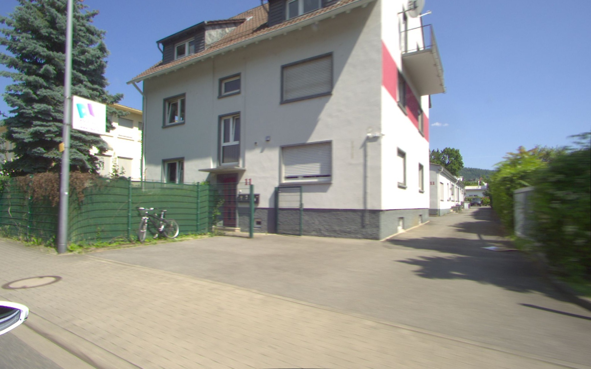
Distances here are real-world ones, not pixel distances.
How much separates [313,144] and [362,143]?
6.14 ft

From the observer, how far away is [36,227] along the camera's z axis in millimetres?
8701

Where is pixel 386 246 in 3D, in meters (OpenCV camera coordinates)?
(2.59, 1.55, 8.63)

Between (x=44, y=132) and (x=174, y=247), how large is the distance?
31.2ft

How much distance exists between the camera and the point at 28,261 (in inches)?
249

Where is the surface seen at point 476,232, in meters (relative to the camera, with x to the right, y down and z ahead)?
(7.86, 1.75, 13.14)

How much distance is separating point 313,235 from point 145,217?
215 inches

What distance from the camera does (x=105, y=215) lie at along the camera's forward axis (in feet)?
27.6

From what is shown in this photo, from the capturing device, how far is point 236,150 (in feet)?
43.0

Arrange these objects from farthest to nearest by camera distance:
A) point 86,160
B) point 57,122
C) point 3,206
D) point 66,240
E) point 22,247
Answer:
point 86,160
point 57,122
point 3,206
point 22,247
point 66,240

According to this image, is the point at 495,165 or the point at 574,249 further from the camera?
the point at 495,165

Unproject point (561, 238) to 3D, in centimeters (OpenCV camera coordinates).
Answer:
(443, 77, 504)

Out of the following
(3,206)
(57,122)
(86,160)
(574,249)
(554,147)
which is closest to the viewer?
(574,249)

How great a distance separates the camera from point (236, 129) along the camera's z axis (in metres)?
13.4

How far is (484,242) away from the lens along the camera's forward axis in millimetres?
9912

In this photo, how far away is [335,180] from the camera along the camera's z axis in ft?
34.1

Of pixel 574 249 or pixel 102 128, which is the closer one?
pixel 574 249

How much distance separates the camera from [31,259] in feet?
21.3

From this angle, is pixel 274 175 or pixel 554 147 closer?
pixel 274 175

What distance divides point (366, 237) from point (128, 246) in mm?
7000

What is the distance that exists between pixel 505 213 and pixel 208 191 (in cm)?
1216

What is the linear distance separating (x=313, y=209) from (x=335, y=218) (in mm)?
925

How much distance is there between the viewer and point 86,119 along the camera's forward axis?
25.2ft
